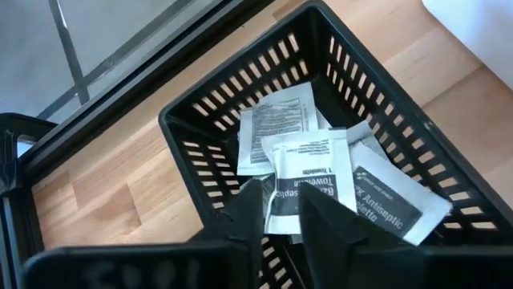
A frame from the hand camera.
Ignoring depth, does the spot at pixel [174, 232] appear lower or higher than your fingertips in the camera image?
The spot at pixel [174, 232] is lower in the camera image.
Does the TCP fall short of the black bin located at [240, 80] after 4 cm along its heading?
Yes.
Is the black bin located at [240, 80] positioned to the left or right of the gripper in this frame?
Left for the black bin located at [240, 80].
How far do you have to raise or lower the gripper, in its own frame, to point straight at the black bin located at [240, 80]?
It's 3.9 cm up.
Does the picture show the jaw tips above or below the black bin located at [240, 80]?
In the picture, the jaw tips are below the black bin located at [240, 80].
